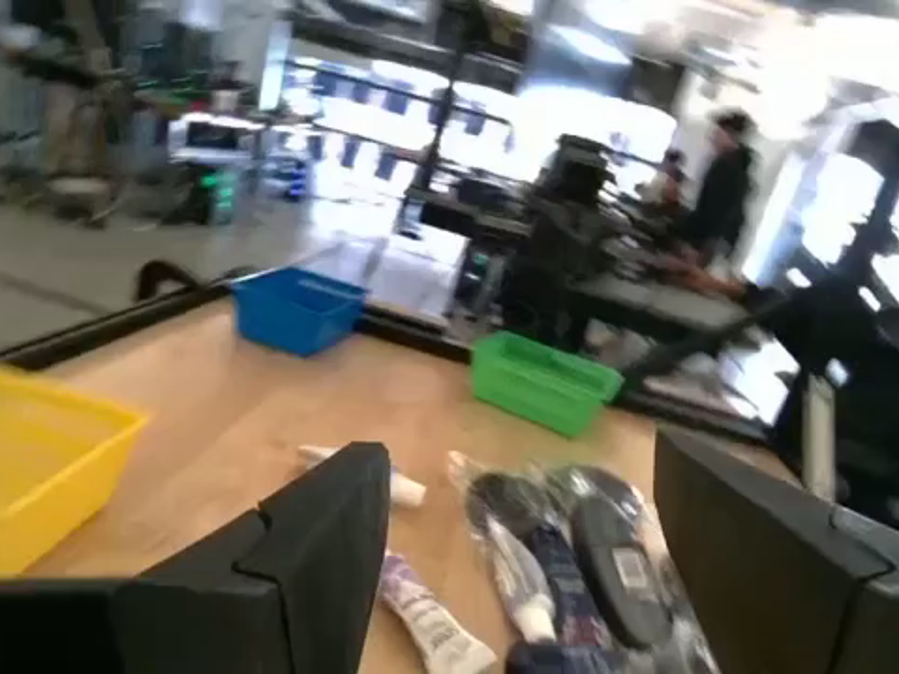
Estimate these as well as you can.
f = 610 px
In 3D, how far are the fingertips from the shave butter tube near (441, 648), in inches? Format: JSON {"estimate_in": 9.5}
